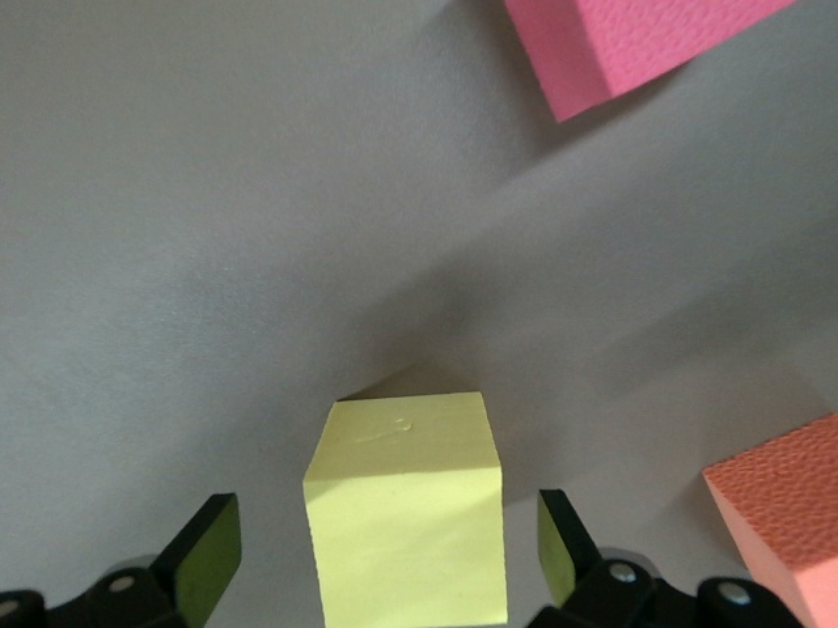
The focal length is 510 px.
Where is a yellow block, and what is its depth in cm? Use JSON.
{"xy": [402, 478], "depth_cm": 14.6}
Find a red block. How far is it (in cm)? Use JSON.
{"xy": [775, 491], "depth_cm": 19.7}
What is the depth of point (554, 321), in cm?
20.3
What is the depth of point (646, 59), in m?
0.125
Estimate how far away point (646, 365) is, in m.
0.208
